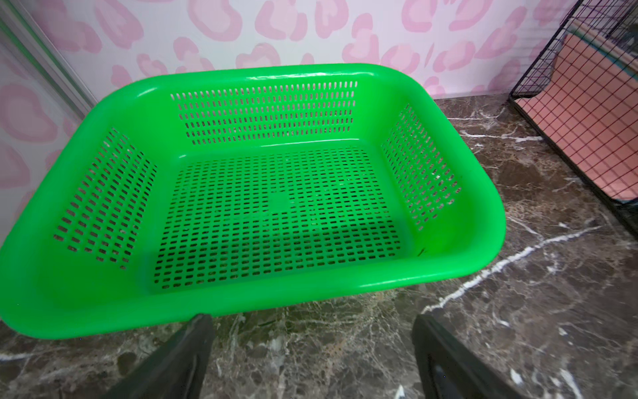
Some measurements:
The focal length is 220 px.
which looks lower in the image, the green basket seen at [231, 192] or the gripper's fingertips the gripper's fingertips
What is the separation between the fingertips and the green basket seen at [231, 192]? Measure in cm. 23.7
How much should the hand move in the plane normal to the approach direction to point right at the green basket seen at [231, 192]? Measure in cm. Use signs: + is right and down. (-10.8, 3.9)
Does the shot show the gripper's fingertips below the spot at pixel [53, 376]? no
